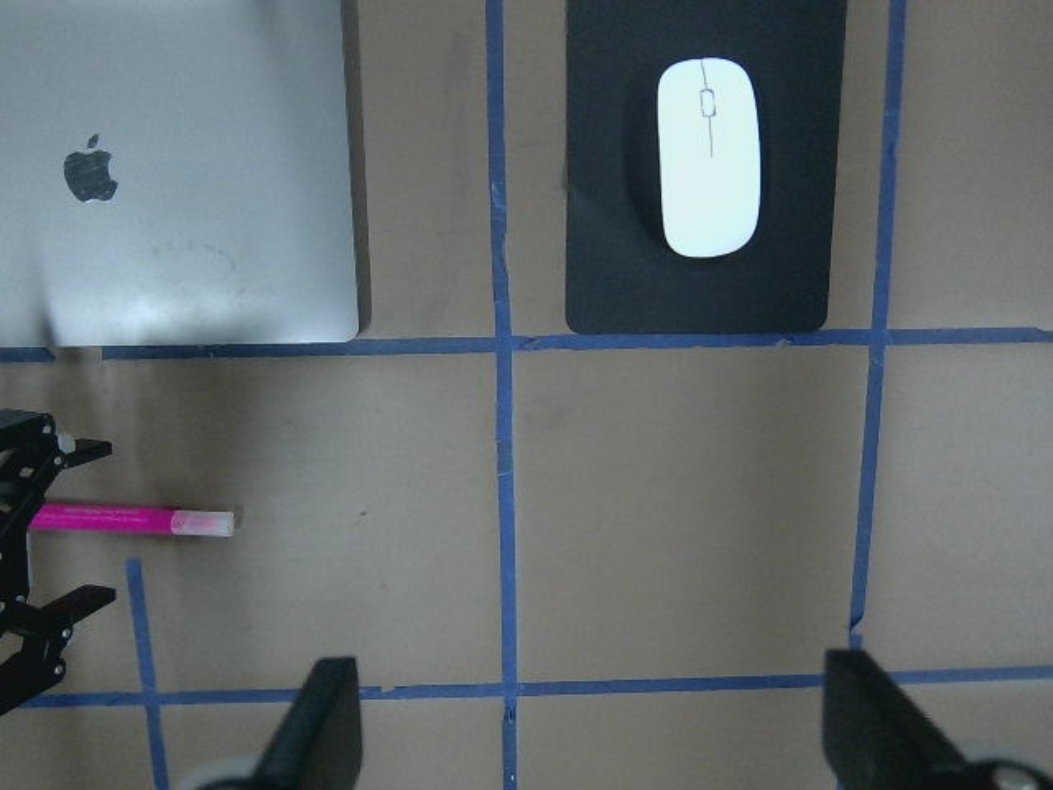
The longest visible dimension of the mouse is 112 mm.
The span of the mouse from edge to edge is 57 mm.
